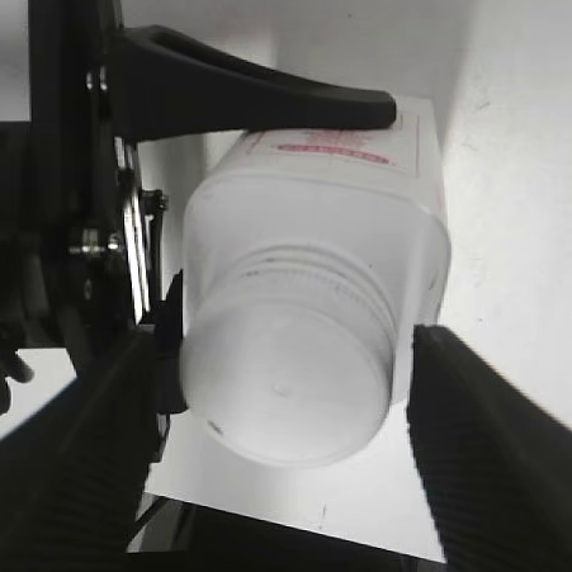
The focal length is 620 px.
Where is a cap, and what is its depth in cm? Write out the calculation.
Location: (293, 387)
Opposite edges: (183, 352), (390, 374)
Size in the image = sqrt((390 - 183)^2 + (374 - 352)^2) = 208 px
Real size ≈ 4.0 cm
Depth = focal length * real size / size in the image = 620 * 4.0 / 208 = 11.9 cm
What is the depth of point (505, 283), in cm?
23.0
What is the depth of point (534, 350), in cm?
24.0
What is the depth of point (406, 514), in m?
0.293
